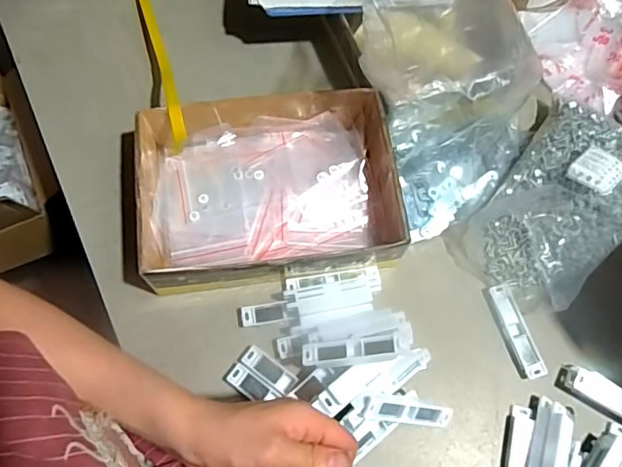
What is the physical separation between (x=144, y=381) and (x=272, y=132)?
1.003ft

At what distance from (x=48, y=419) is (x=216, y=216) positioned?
29.8 cm

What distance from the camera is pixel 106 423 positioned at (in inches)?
12.59

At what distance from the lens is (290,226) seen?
548 millimetres

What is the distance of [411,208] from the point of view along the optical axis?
573 mm

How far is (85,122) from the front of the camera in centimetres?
61.3

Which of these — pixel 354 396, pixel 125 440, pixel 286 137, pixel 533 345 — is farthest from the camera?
pixel 286 137

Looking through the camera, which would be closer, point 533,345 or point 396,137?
point 533,345

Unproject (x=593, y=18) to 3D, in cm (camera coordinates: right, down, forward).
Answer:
(33.9, -25.8, 64.8)

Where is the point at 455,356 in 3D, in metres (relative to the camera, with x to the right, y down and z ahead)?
(0.145, 0.124, 0.543)

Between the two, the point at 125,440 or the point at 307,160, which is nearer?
the point at 125,440

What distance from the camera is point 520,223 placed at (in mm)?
563

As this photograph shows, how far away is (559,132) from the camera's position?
56.1 centimetres

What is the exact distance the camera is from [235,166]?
1.876 feet

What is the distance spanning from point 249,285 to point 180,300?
0.234 ft

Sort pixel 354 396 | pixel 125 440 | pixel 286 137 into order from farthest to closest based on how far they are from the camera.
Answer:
1. pixel 286 137
2. pixel 354 396
3. pixel 125 440

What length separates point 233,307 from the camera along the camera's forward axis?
0.541m

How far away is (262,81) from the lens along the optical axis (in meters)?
0.653

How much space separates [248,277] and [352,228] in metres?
0.118

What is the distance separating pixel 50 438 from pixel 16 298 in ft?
0.557

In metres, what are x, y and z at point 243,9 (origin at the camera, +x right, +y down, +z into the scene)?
(-0.080, -0.266, 0.641)

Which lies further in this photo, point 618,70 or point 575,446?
point 618,70

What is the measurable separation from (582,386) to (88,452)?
43.3cm
